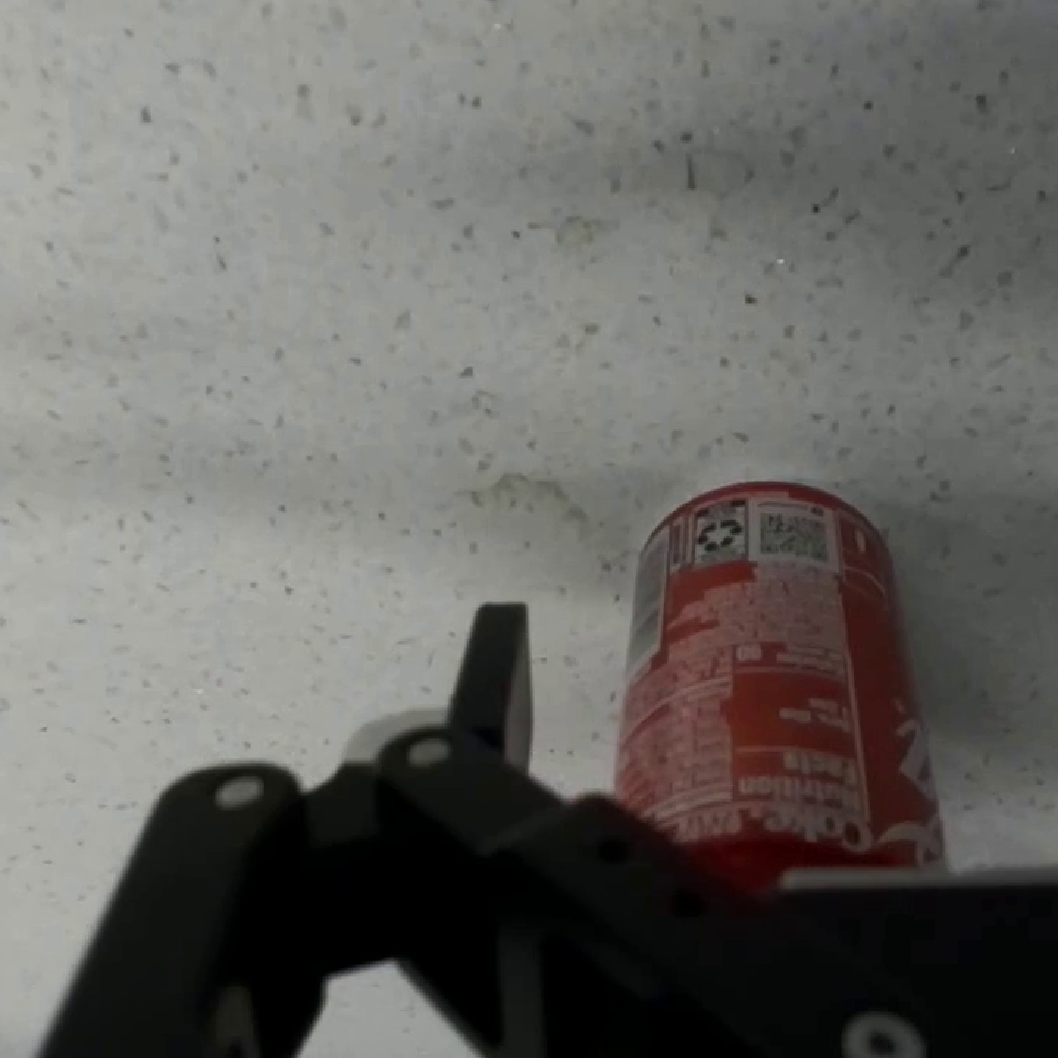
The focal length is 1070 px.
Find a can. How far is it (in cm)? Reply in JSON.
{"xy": [772, 729], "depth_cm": 17.2}
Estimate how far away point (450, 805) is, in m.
0.104
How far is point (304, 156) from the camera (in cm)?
19.7
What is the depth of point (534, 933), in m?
0.091
